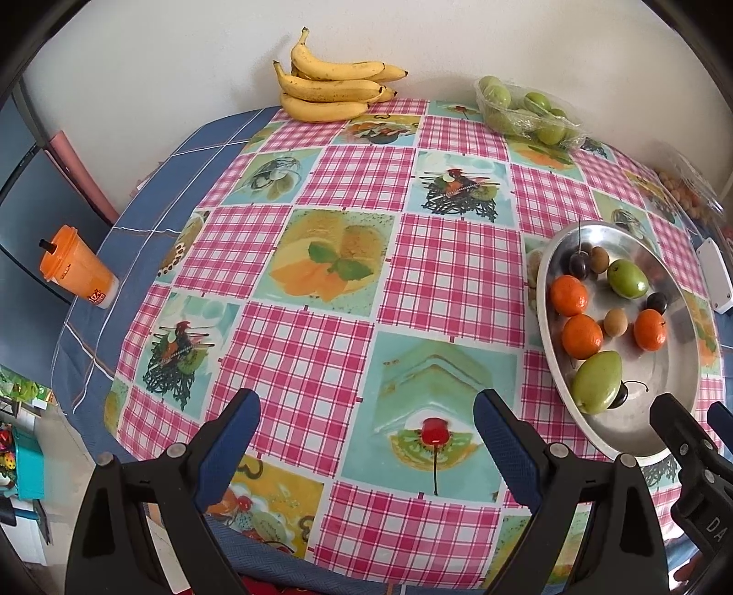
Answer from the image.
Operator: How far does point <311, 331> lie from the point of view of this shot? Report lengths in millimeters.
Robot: Depth: 228 millimeters.
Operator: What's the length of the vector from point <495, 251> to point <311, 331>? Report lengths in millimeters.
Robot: The distance is about 182 millimeters.
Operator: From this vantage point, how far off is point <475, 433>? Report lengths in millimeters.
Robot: It's 176 millimeters away.
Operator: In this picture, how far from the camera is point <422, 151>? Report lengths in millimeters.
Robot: Point <422, 151> sits about 313 millimeters away.
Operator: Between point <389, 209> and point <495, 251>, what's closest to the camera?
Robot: Should be point <495, 251>.
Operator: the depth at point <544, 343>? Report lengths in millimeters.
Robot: Around 165 millimeters.
